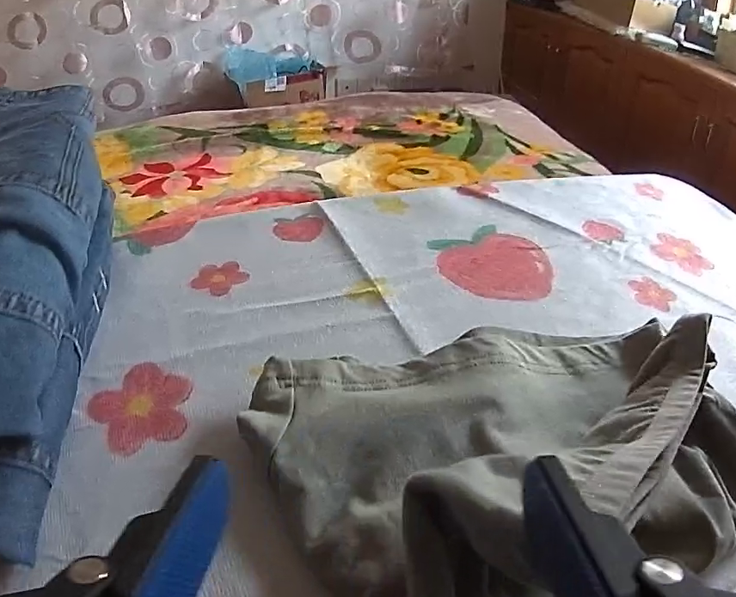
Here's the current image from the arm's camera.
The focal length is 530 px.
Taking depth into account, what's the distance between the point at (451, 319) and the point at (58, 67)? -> In the real scene, the point at (451, 319) and the point at (58, 67) are separated by 190.2 cm, point to point.
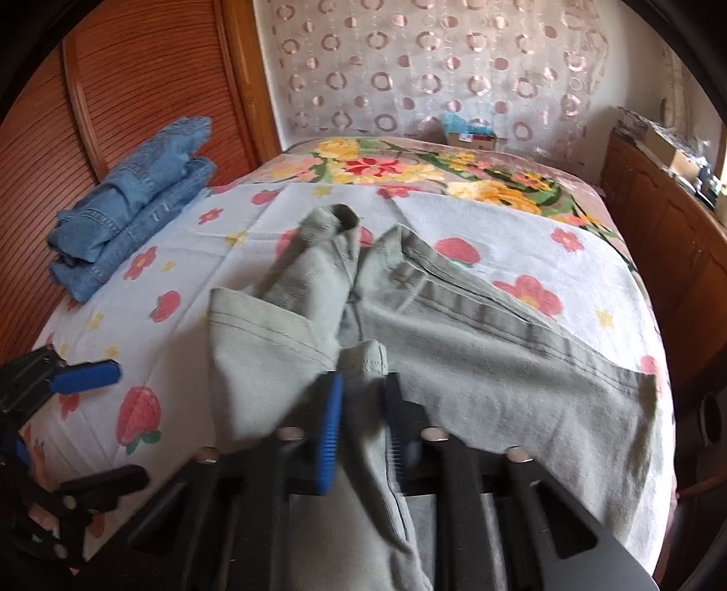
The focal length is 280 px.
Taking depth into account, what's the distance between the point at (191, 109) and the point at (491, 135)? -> In the real scene, the point at (191, 109) and the point at (491, 135) are separated by 157.9 cm, point to point.
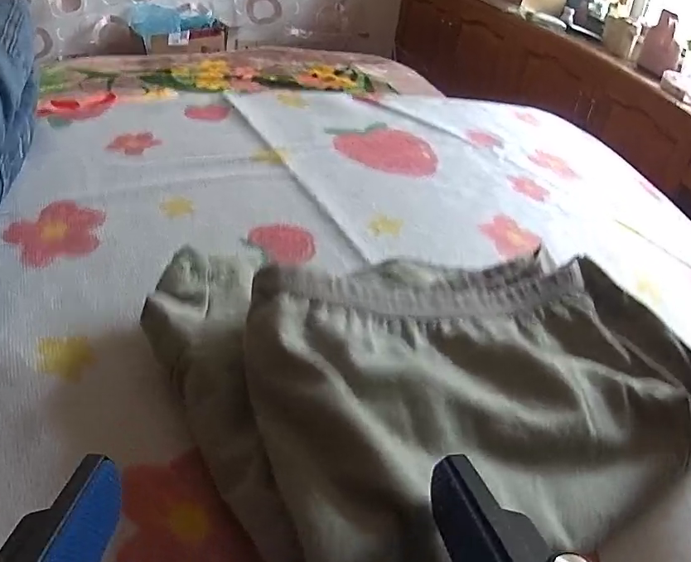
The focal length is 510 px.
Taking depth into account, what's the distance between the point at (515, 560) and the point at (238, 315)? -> In the real scene, the point at (515, 560) and the point at (238, 315) are separated by 12.1 cm, point to point.
